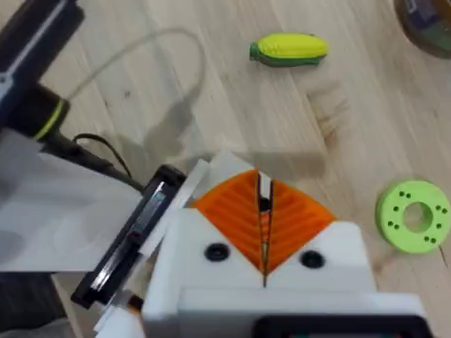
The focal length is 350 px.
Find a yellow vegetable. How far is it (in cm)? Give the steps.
Pixel: (289, 49)
Edge pixels: (250, 50), (328, 50)
Apparent size = 328 - 250 = 78 px
Physical size: about 9.2 cm
Distance = focal length * physical size / apparent size = 350 * 9.2 / 78 = 41.3 cm
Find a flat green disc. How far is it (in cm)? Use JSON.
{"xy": [413, 216], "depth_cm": 43.5}
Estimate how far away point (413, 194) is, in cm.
41.7
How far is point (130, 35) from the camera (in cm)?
41.1
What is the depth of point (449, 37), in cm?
38.2
